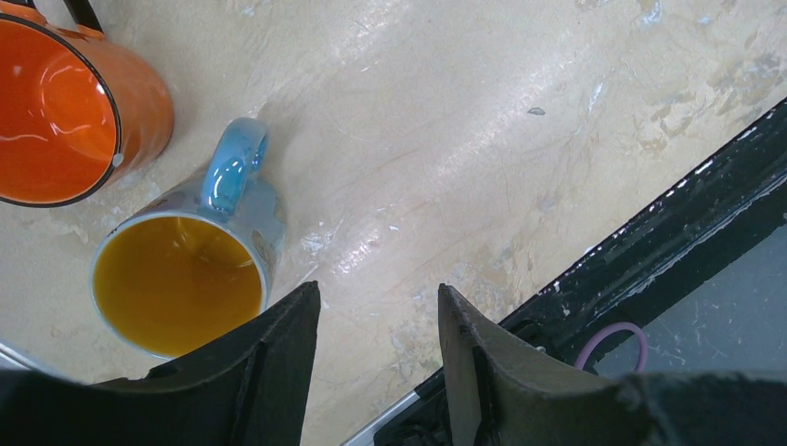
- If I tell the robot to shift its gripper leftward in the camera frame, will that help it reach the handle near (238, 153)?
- Yes
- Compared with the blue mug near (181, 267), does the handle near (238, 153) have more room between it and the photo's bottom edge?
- Yes
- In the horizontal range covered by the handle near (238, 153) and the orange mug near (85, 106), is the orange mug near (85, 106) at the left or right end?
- Left
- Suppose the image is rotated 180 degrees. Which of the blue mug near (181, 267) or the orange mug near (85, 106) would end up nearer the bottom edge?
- The orange mug
